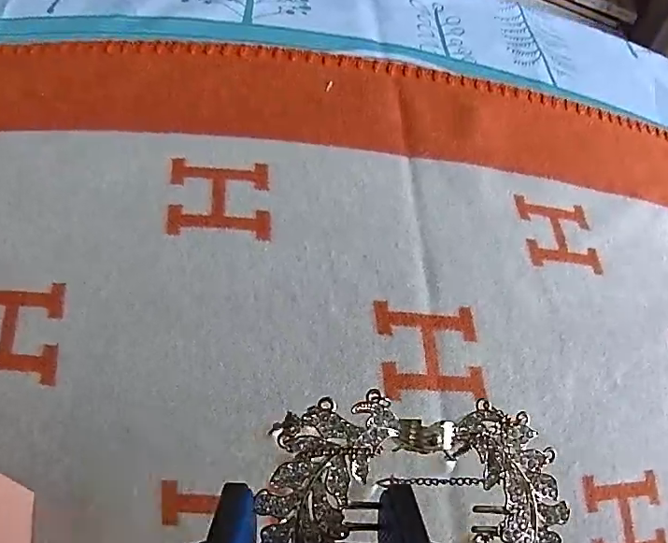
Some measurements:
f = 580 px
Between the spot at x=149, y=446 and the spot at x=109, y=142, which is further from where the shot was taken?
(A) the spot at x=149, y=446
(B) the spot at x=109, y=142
B

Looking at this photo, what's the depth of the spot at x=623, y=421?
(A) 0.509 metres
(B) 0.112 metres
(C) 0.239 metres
C

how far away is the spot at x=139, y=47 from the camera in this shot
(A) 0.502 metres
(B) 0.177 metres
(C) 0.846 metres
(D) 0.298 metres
D

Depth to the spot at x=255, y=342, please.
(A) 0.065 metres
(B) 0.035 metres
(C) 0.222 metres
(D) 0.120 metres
C

